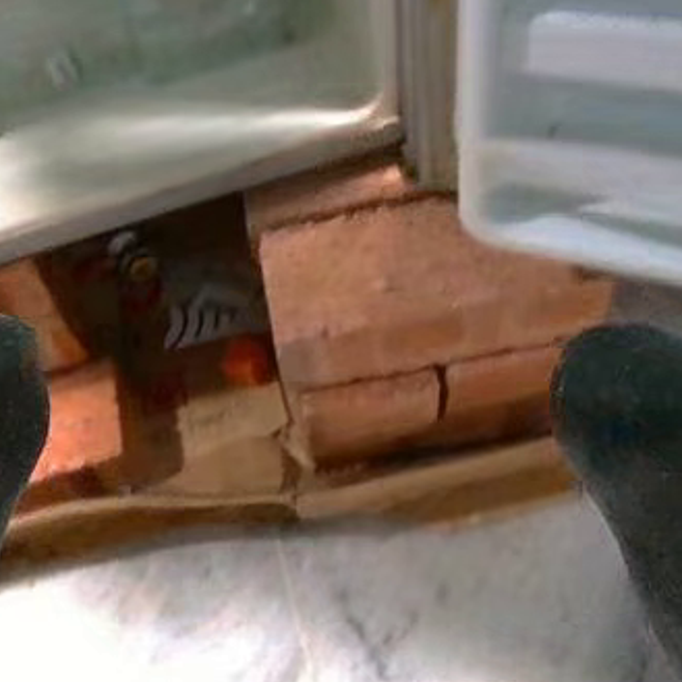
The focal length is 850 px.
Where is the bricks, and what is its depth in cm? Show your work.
Position in the image: (417, 318)
Endpoints: (421, 200), (452, 361)
Size in pixels = √((452 − 421)² + (361 − 200)²) = 164 px
Physical size ≈ 10.7 cm
Depth = focal length × physical size / size in pixels = 850 × 10.7 / 164 = 55.5 cm
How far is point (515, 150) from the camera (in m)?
0.367
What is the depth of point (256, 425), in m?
0.700
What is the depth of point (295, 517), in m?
0.658
